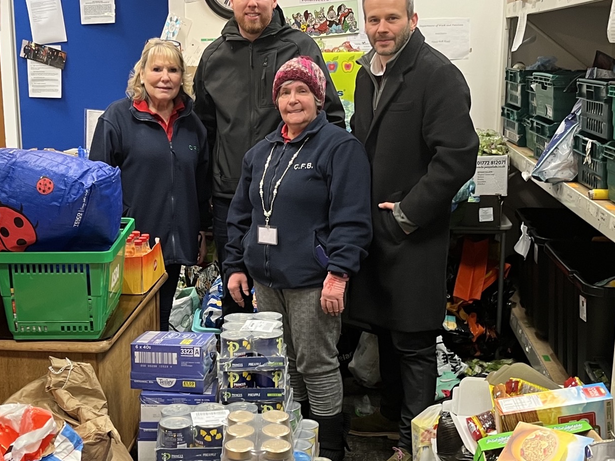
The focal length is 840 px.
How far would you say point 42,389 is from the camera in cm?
219

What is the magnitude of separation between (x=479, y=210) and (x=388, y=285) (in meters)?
1.16

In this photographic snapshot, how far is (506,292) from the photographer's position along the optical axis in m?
4.28

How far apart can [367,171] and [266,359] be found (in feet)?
2.84

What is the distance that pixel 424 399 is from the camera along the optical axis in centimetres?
320

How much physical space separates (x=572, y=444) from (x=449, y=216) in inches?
48.7

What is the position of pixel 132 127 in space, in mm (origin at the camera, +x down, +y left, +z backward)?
(-416, 705, -3370)

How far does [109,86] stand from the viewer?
4948 mm

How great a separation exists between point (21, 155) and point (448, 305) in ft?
8.78

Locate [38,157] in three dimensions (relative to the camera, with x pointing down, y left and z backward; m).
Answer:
(-0.19, 0.71, -2.19)

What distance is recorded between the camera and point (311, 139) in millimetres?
2998

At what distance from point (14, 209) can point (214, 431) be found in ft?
2.54

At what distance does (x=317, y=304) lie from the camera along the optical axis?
9.81 ft

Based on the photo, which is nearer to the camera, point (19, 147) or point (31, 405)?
point (31, 405)

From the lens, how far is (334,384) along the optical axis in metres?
3.08

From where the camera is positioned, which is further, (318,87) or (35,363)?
(318,87)

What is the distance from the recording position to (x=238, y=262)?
319 cm

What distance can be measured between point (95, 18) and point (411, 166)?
2559mm

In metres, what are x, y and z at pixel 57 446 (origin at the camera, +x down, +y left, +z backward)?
(0.53, 0.61, -2.00)

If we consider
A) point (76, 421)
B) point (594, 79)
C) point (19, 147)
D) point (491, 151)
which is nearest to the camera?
point (76, 421)

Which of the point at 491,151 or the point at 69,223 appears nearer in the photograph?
the point at 69,223

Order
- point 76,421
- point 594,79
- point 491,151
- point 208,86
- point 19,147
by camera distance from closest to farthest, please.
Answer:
point 76,421 → point 594,79 → point 208,86 → point 491,151 → point 19,147

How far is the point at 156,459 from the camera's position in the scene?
2141 mm
